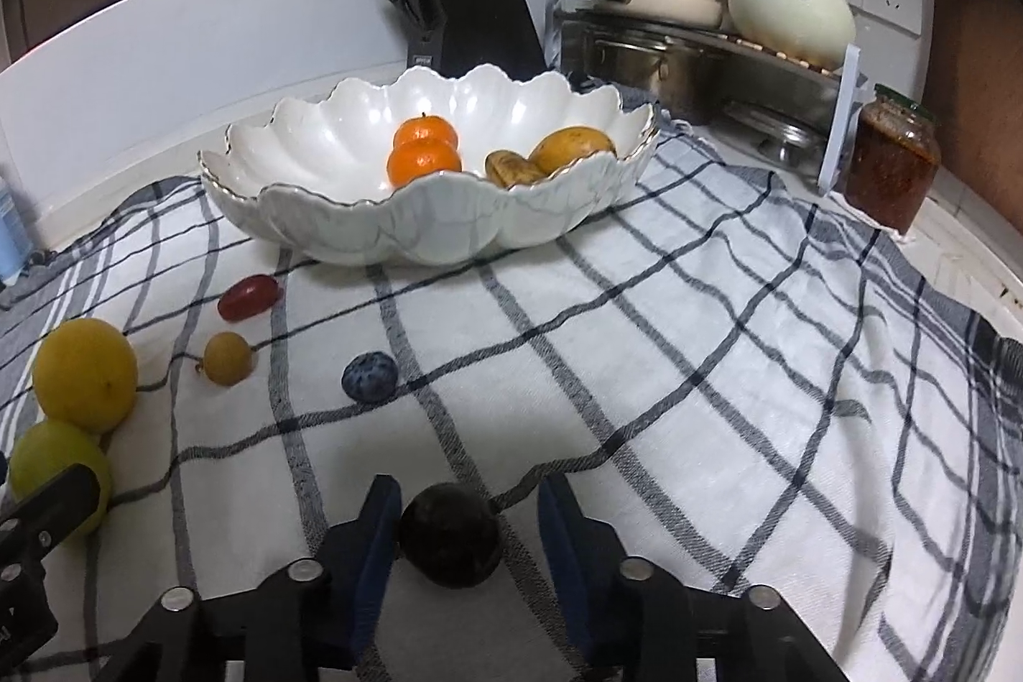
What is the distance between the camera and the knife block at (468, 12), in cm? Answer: 35.6cm.
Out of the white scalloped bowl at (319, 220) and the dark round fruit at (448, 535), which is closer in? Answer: The dark round fruit.
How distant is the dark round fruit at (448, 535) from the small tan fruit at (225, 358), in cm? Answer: 12.3cm.
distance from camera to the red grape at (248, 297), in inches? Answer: 8.0in.
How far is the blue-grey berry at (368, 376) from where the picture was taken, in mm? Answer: 160mm.
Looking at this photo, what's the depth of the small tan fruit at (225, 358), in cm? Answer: 16.8cm.
